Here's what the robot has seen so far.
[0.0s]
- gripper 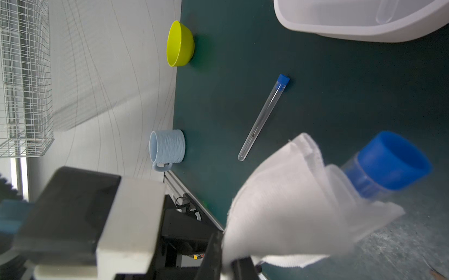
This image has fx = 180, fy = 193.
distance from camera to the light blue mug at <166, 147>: 20.6 inches
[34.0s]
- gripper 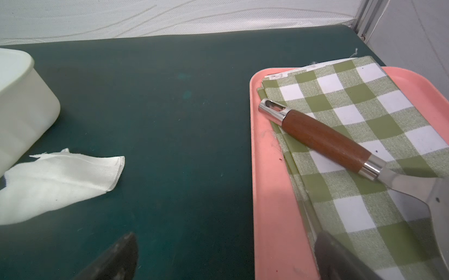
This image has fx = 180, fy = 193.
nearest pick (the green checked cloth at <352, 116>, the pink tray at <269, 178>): The pink tray
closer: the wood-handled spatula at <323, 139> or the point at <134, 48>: The wood-handled spatula at <323, 139>
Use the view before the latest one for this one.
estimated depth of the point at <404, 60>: 6.8 inches
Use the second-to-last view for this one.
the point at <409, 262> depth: 6.6 inches
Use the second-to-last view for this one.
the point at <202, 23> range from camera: 19.1 inches
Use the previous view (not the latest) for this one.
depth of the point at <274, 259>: 3.3 inches
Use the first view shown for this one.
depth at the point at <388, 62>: 7.2 inches
